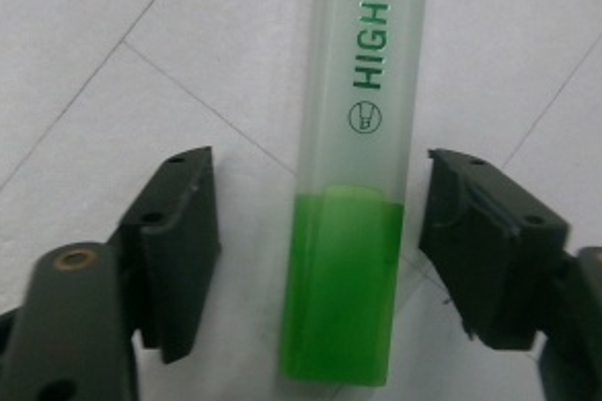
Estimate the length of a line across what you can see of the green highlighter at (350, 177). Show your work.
Real size ≈ 2.3 cm
Edge pixels: (299, 173), (404, 183)
Apparent size = √((404 - 299)² + (183 - 173)²) = 105 px
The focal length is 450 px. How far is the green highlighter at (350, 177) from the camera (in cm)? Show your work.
Depth = focal length · real size / apparent size = 450 · 2.3 / 105 = 9.9 cm
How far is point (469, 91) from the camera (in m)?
0.11
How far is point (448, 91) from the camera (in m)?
0.11
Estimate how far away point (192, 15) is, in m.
0.11
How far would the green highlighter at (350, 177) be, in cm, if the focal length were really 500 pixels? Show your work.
Depth = focal length · real size / apparent size = 500 · 2.3 / 105 = 11.0 cm
